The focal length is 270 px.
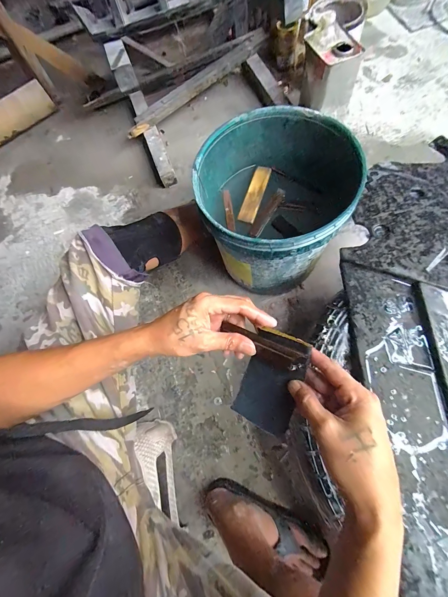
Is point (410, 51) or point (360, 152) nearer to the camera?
point (360, 152)

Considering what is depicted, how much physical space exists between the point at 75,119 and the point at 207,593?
4.753 feet

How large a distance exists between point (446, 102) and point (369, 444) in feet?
3.89

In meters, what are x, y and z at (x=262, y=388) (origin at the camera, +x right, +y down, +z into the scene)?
(0.046, 0.107, 0.325)

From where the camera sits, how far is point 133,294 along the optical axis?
529mm

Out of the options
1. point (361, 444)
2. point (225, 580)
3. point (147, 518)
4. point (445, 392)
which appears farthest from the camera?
point (445, 392)

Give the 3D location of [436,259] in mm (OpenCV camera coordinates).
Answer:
(371, -69, 478)

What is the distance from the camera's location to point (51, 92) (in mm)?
1122

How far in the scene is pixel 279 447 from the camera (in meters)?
0.63

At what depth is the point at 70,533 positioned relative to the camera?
249 millimetres

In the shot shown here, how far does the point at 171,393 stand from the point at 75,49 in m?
1.68

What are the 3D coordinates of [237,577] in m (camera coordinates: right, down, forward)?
(0.015, 0.323, 0.317)

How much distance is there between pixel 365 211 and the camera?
1.756 feet

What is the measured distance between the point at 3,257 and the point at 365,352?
42.92 inches

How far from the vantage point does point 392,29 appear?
1040 millimetres

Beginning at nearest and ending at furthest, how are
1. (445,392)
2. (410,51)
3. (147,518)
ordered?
(147,518) < (445,392) < (410,51)

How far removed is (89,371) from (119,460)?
0.16 meters

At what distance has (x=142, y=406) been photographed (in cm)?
69.7

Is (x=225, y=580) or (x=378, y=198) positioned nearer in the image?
(x=225, y=580)

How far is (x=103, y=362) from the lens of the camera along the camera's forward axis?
0.33 meters

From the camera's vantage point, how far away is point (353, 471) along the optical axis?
0.23 m

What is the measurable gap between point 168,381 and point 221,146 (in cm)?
57.4

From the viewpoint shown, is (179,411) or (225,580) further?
(179,411)
